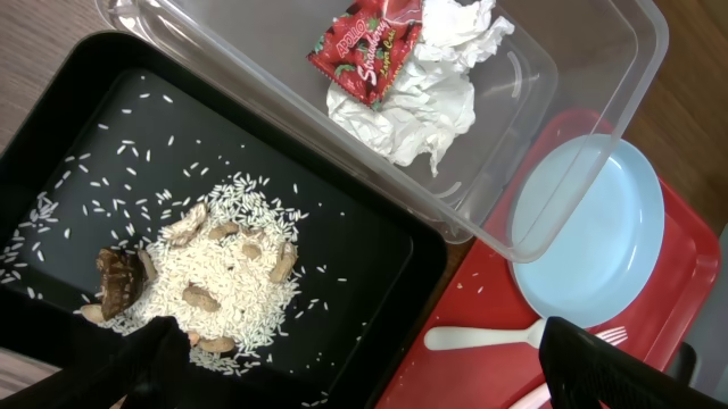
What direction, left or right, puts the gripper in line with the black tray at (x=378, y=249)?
The answer is right.

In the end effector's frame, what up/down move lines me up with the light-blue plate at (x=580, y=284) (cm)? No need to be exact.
The gripper's vertical error to the light-blue plate at (x=580, y=284), expressed in its own frame, is 16 centimeters down.

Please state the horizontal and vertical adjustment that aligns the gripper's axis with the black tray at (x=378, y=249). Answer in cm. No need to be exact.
The sideways and vertical offset from the gripper's axis to the black tray at (x=378, y=249) is 1 centimeter to the right and 9 centimeters down.

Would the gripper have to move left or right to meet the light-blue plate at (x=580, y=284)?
The answer is right.

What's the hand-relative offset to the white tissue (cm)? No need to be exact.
5 centimeters to the right, 1 centimeter up and 21 centimeters forward to reach the white tissue.

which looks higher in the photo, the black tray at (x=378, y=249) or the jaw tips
In the photo, the black tray at (x=378, y=249) appears higher than the jaw tips.

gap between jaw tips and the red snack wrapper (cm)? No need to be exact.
About 21 centimeters.

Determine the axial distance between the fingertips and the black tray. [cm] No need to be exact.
Something like 19 centimeters.

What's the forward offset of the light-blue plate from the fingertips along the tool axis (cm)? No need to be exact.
Around 23 centimeters to go.

